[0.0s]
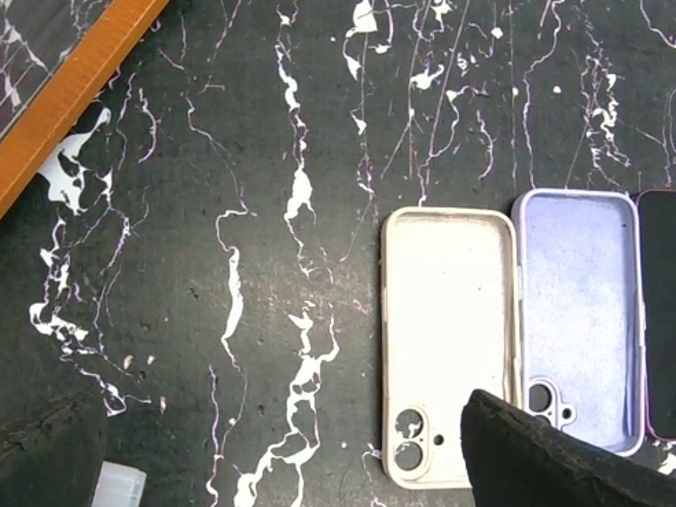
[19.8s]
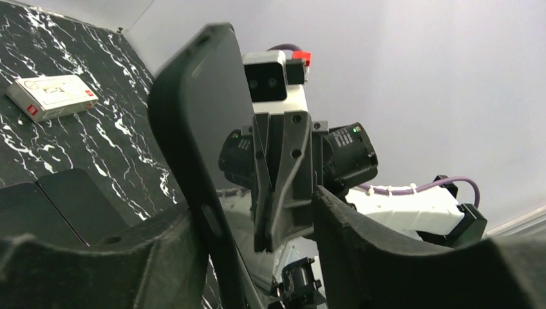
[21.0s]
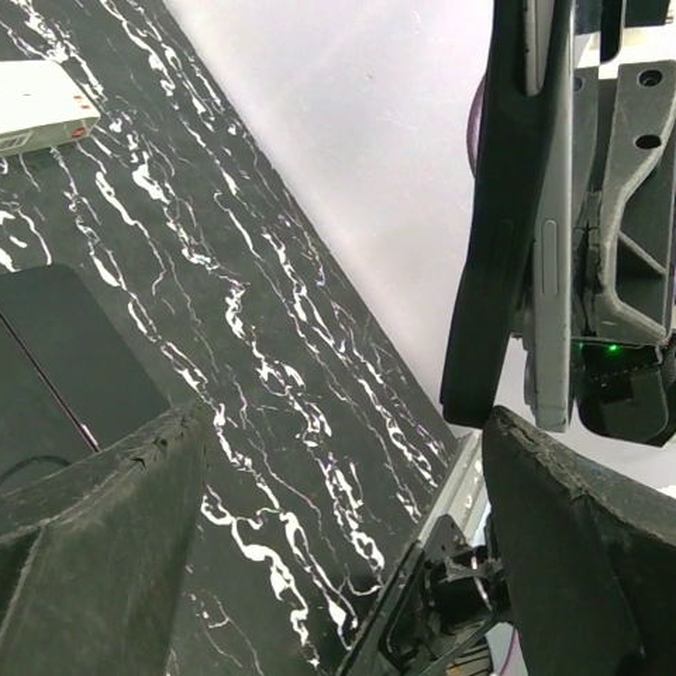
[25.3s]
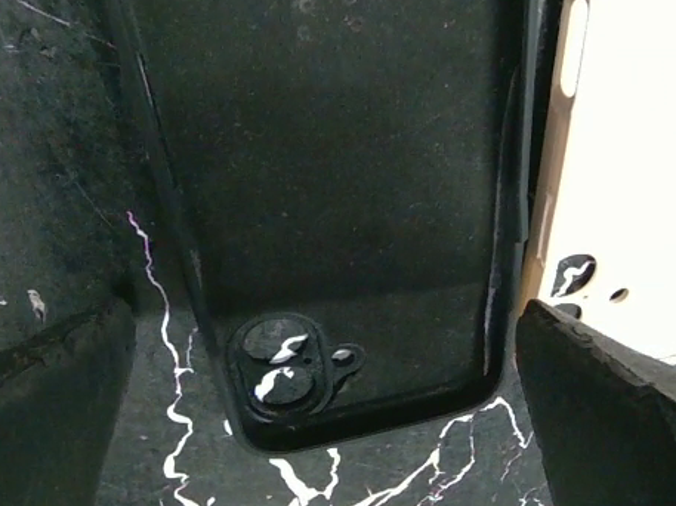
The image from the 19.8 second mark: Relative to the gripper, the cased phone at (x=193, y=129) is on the left.
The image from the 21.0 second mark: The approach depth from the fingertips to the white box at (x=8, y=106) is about 0.31 m.
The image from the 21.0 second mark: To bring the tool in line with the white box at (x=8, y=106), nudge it left.
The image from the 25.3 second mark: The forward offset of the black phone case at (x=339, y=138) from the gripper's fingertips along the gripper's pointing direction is 0.02 m.
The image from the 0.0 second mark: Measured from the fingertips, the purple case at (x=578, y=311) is 0.25 m away.
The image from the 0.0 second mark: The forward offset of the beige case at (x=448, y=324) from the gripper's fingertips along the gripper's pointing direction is 0.13 m.
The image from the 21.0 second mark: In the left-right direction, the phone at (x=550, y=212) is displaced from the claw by 0.04 m right.
